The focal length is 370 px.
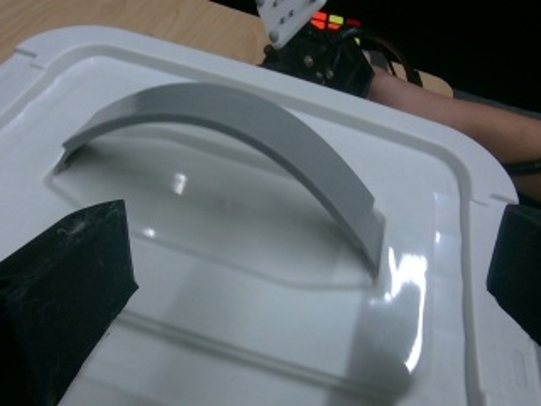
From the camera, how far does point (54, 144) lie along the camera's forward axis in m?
0.161

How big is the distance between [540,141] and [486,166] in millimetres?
183

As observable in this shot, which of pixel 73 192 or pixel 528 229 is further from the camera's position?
pixel 73 192

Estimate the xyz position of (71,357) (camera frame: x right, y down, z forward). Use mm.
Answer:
(-36, 28, 66)

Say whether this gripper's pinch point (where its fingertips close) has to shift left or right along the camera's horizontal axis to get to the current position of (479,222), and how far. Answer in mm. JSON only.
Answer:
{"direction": "right", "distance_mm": 80}

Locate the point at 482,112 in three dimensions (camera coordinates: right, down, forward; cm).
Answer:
(18.0, -7.7, 30.6)

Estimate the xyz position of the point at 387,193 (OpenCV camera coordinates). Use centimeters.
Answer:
(5.4, -0.4, 16.9)

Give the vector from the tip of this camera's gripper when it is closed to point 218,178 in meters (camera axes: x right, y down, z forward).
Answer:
(-0.033, -0.018, 0.040)

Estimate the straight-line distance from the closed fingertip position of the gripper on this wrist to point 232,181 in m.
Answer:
0.050

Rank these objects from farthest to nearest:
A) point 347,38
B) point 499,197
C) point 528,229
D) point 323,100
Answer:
point 347,38 → point 323,100 → point 499,197 → point 528,229

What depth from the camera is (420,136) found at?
184 millimetres

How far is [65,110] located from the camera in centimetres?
17.3

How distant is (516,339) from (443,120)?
0.732ft

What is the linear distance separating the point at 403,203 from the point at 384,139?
1.60 inches

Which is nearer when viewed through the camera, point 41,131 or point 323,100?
point 41,131

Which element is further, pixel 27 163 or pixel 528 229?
pixel 27 163

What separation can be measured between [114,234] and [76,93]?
5.33 inches

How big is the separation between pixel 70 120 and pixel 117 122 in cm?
5.8

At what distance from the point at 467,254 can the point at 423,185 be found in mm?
40

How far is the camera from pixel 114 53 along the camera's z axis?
19.7 centimetres

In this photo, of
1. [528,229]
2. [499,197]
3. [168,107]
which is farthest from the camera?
[499,197]

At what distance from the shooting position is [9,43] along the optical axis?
381mm

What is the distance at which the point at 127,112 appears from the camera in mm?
128

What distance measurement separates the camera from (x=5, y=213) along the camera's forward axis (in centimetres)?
13.9

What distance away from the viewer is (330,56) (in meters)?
0.252

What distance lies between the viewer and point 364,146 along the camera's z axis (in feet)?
0.609

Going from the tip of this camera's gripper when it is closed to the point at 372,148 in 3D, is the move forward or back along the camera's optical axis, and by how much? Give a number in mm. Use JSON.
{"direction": "forward", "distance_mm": 72}
